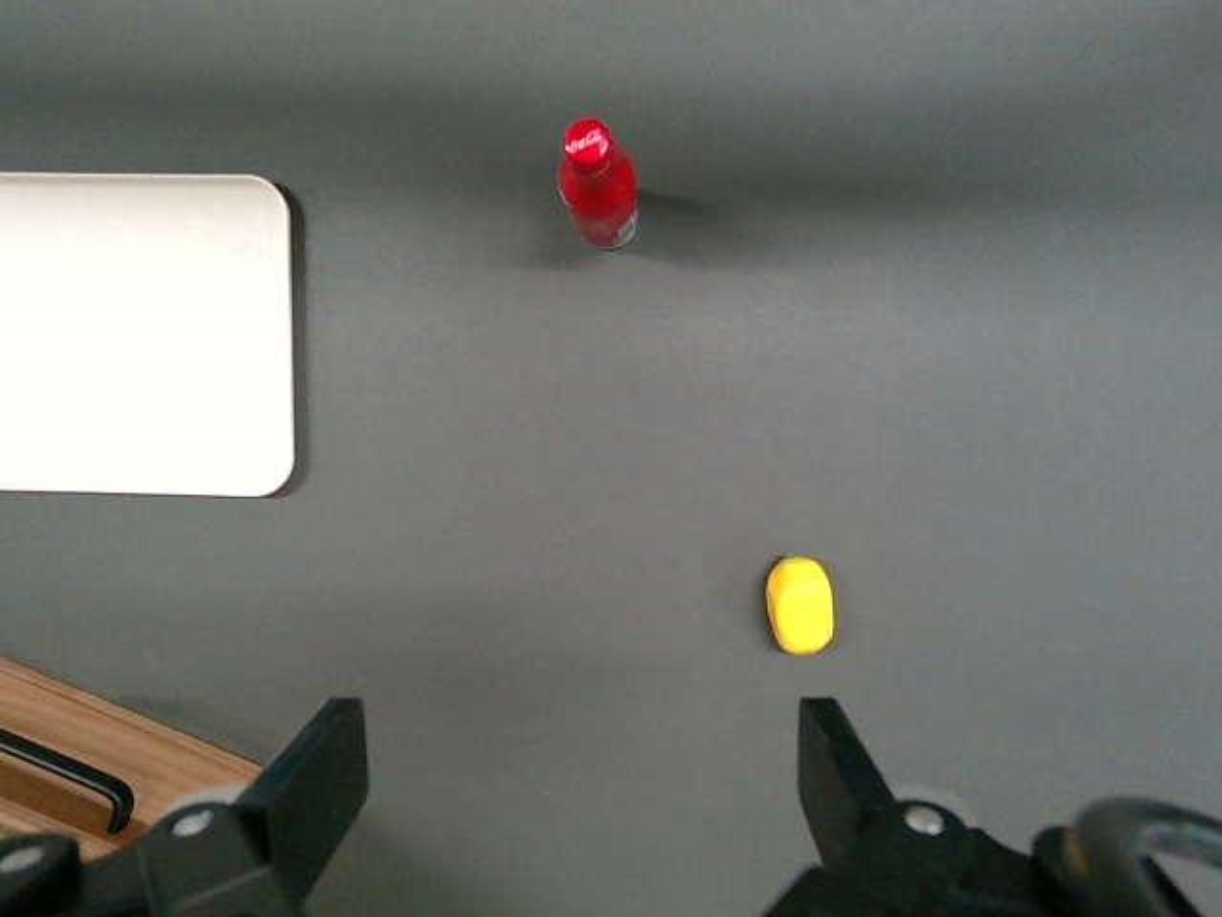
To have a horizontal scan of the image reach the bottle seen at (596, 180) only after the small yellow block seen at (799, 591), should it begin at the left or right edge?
Right
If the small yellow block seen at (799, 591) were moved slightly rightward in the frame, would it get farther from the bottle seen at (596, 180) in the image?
Yes
